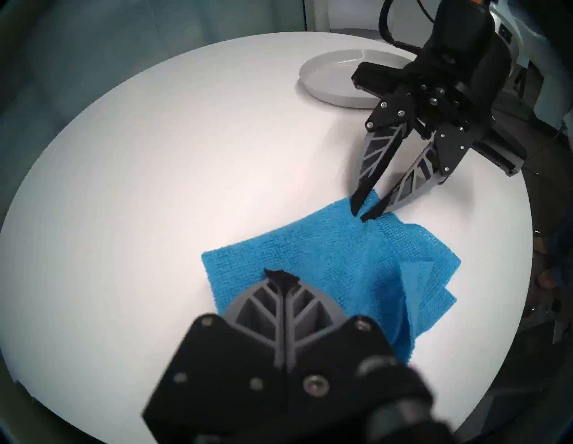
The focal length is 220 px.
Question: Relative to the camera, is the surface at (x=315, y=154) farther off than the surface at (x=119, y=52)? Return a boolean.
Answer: false

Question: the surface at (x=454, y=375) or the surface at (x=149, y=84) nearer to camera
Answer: surface at (x=454, y=375)

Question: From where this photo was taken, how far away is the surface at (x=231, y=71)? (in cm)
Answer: 40.4

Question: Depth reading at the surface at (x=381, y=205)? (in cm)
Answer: 16.5

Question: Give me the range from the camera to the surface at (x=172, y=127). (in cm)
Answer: 30.5

